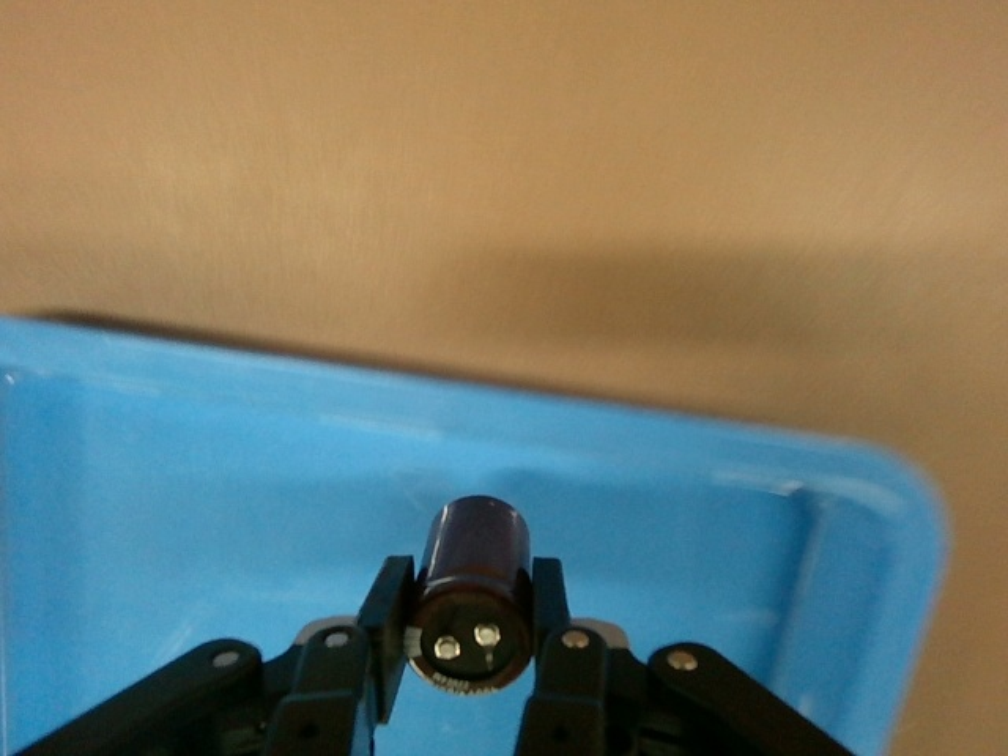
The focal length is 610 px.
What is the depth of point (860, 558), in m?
0.198
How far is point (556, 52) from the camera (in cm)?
18.2
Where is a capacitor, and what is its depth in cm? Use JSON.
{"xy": [473, 607], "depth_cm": 12.8}
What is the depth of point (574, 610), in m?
0.220
